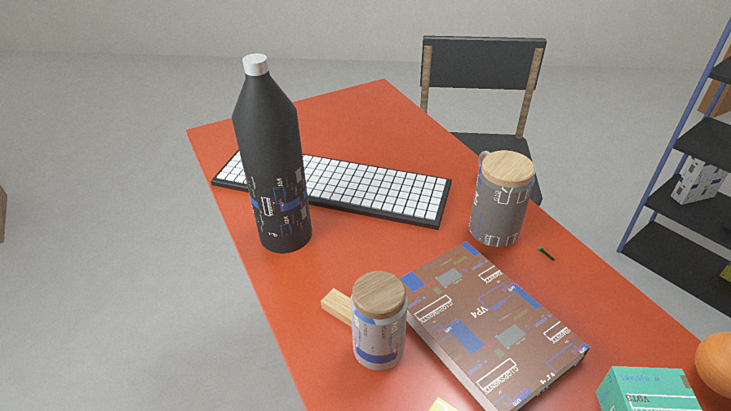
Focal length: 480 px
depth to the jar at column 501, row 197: 27.5 inches
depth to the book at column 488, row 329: 24.4 inches
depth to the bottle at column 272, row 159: 25.4 inches
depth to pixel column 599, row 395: 22.7 inches
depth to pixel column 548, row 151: 101.8 inches
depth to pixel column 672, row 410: 19.9 inches
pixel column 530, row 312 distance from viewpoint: 25.2 inches
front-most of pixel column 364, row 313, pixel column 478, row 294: Pixel column 364, row 313
